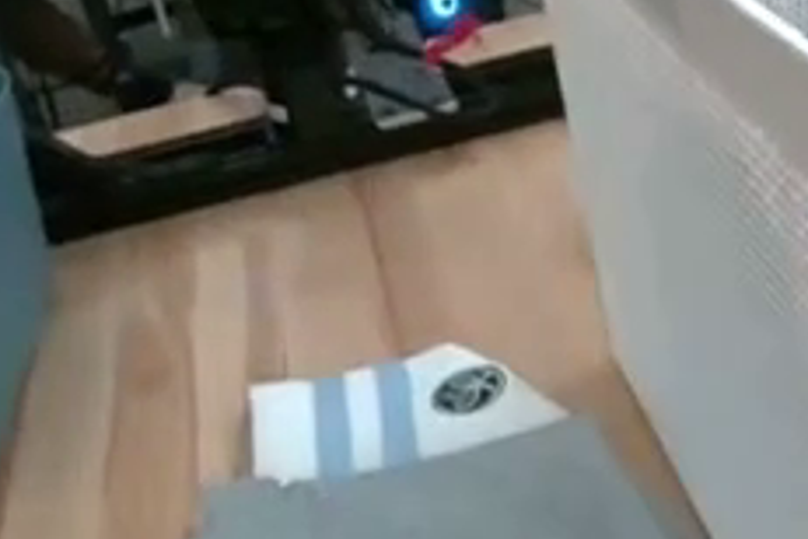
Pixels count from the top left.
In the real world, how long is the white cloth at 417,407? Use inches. 4.7 inches.
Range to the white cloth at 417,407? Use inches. 19.2 inches.
